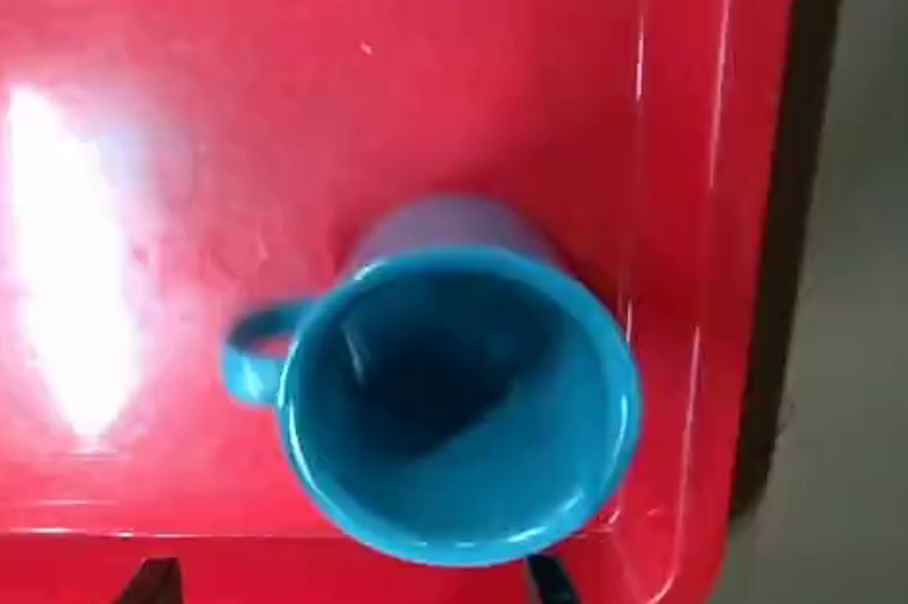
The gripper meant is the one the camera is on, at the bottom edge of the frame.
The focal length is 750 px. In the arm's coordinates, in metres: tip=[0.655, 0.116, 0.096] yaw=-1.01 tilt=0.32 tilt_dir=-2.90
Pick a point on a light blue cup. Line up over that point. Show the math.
Light blue cup: pixel (454, 392)
Where the gripper would land: (382, 457)
Offset right in the image ≈ 0.018 m
Offset up in the image ≈ -0.002 m
Image right, in the arm's axes = (cos(yaw), sin(yaw)) = (cos(-1.01), sin(-1.01)) = (0.532, -0.847)
Image up, in the arm's axes = (-sin(yaw), cos(yaw)) = (0.847, 0.532)
Move = offset right × image right + offset up × image up = 0.018 × (0.532, -0.847) + (-0.002) × (0.847, 0.532) = (0.008, -0.016) m
Target = tip + move = (0.655, 0.116) + (0.008, -0.016) = (0.663, 0.100) m
Length of the move = √(0.008² + (-0.016)²) = 0.018 m
Lined up already (within 0.02 m)? 0.018 < 0.02, so yes
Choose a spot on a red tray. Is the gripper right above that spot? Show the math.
Red tray: pixel (107, 97)
Where the gripper would land: (382, 457)
Offset right in the image ≈ -0.078 m
Offset up in the image ≈ 0.086 m
Image right, in the arm's axes = (cos(yaw), sin(yaw)) = (cos(-1.01), sin(-1.01)) = (0.532, -0.847)
Image up, in the arm's axes = (-sin(yaw), cos(yaw)) = (0.847, 0.532)
Move = offset right × image right + offset up × image up = -0.078 × (0.532, -0.847) + 0.086 × (0.847, 0.532) = (0.031, 0.112) m
Target = tip + move = (0.655, 0.116) + (0.031, 0.112) = (0.686, 0.228) m
Length of the move = √(0.031² + 0.112²) = 0.116 m
Lined up (within 0.02 m)? 0.116 ≥ 0.02, so no
